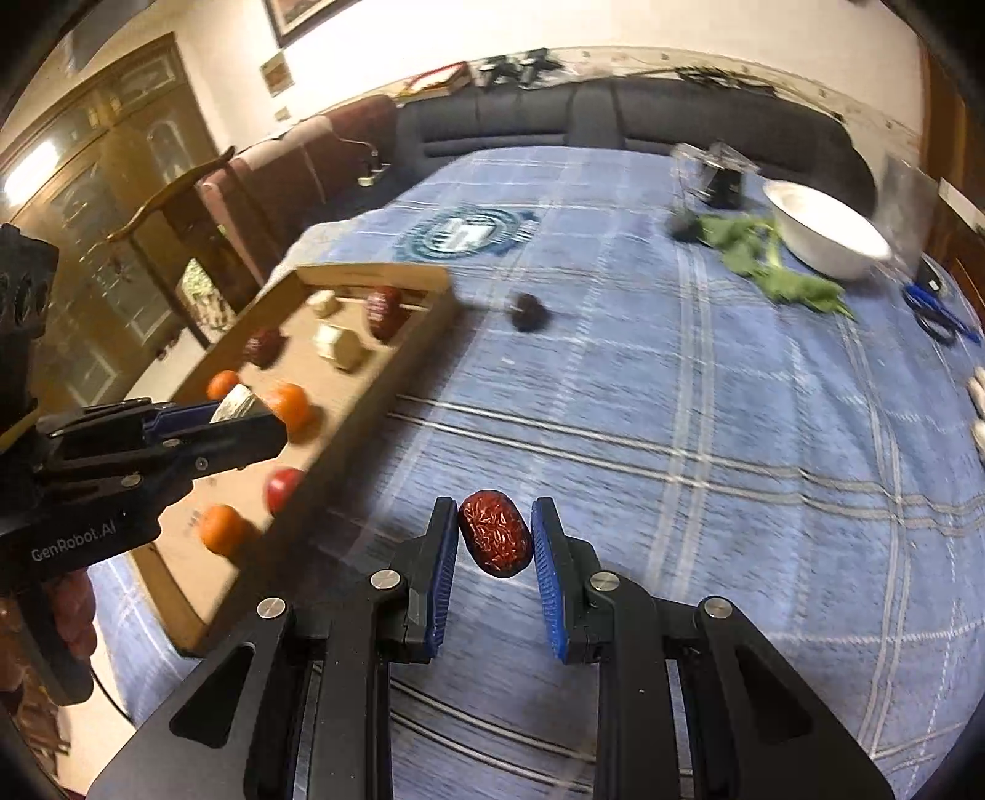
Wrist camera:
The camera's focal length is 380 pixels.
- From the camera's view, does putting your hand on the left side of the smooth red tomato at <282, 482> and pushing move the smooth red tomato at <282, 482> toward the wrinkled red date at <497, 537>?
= yes
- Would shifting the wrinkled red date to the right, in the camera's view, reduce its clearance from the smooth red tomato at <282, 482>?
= no
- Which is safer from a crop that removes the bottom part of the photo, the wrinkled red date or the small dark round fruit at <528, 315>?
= the small dark round fruit
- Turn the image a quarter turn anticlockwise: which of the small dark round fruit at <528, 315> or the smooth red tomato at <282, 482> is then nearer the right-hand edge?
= the smooth red tomato
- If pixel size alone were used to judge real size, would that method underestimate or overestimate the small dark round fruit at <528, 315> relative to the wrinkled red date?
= underestimate
